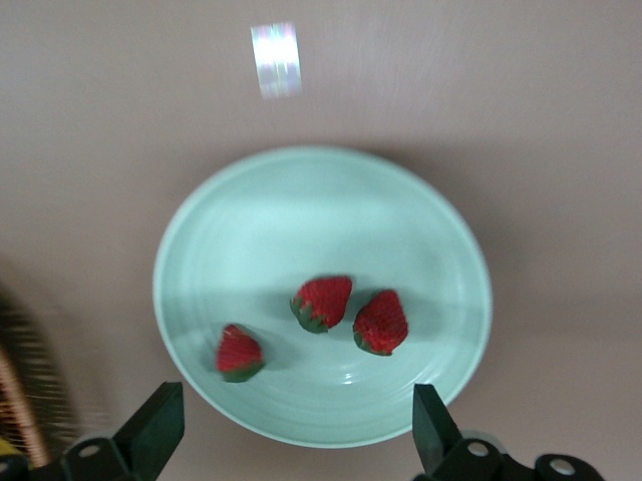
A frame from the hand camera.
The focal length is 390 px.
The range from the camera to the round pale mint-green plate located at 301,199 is 225 mm.
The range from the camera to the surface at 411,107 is 209 mm.
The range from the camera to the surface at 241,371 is 249 mm.
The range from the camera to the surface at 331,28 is 200 mm.
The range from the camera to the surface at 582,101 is 200 mm.
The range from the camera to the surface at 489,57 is 198 mm.
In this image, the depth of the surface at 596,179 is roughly 213 mm.
